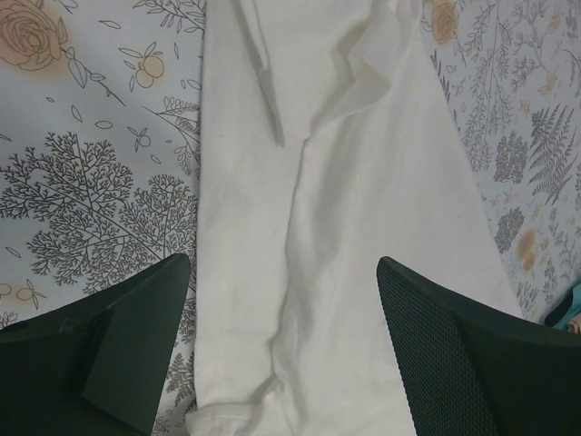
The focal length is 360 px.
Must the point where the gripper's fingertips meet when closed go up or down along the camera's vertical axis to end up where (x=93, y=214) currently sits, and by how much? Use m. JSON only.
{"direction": "up", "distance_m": 0.021}

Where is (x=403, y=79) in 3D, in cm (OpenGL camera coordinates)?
(8.8, 10.3, -25.8)

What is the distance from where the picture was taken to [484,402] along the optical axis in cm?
6.9

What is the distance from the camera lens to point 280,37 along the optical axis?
0.660ft

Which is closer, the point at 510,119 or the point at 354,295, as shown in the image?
the point at 354,295

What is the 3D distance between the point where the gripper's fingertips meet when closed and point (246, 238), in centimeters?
8.5

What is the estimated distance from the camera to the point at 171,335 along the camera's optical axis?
129 millimetres

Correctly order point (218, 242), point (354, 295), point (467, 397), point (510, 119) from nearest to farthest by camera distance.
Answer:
point (467, 397)
point (218, 242)
point (354, 295)
point (510, 119)

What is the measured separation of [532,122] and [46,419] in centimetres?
44.8

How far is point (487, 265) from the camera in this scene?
410mm

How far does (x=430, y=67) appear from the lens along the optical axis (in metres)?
0.268

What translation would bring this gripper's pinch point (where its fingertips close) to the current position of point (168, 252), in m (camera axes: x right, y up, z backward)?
(-0.066, 0.000, -0.058)

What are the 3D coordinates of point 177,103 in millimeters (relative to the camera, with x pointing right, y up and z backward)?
(-55, 61, -184)

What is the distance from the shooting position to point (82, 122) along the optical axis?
0.542 ft

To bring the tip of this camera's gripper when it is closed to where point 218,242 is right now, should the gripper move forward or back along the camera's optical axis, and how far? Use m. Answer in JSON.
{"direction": "forward", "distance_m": 0.072}

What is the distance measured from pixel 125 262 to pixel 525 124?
39.2cm

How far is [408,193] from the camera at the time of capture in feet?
0.982

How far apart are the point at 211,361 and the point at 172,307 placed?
135 mm

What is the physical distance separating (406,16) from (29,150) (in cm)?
24.0

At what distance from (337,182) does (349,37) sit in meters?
0.094

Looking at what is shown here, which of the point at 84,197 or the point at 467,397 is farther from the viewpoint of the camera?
the point at 84,197

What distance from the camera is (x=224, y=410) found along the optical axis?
268 millimetres

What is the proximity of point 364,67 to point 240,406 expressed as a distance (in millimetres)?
265

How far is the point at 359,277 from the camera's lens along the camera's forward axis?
0.301 meters

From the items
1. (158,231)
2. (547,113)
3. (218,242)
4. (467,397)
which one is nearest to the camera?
(467,397)

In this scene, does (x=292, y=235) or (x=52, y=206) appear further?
(x=292, y=235)

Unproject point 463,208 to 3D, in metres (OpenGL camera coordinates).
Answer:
(0.178, 0.013, -0.349)
